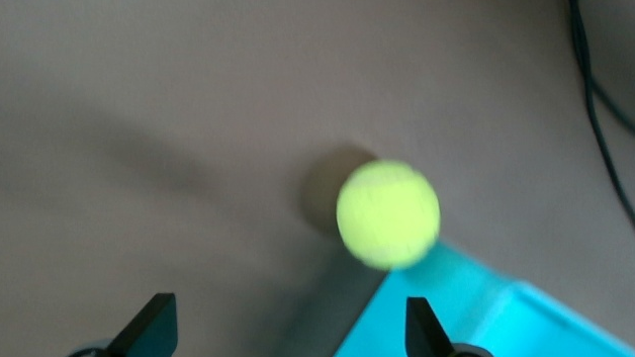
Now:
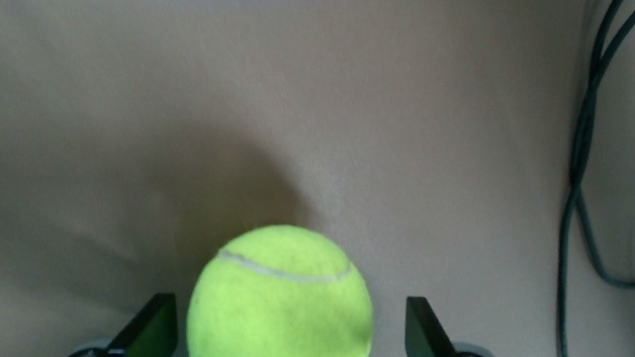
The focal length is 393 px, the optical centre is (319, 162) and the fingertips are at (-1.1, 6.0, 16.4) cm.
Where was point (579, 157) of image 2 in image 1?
[583, 55]
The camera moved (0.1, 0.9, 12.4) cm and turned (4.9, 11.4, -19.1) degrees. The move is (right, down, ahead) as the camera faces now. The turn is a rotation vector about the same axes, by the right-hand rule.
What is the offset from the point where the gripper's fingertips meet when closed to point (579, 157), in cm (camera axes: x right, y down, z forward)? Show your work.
In image 1: (583, 55)
Lens distortion: small
With the camera's turn undone = (583, 55) rotated by (-4.9, -11.4, 19.1) degrees = (493, 168)
Disparity in x = 493 − 579 = -86 px
Pixels from centre = 493 − 319 = 174 px
Depth = (focal length × move right − pixels from centre × move ahead) ÷ disparity = (393 × 0.1 − 174 × 12.4) ÷ (-86) = (39.3 − 2157.6) ÷ (-86) = -2118.3 ÷ (-86) = 24.6 cm
Right of the camera ≈ 16.5 cm
Down from the camera ≈ -0.3 cm
Offset = (right, down, depth) − fingertips = (16.5, -0.3, 24.6) − (-1.1, 6.0, 16.4) = (17.6, -6.3, 8.2) cm
Would the fingertips close on that exact spot? no
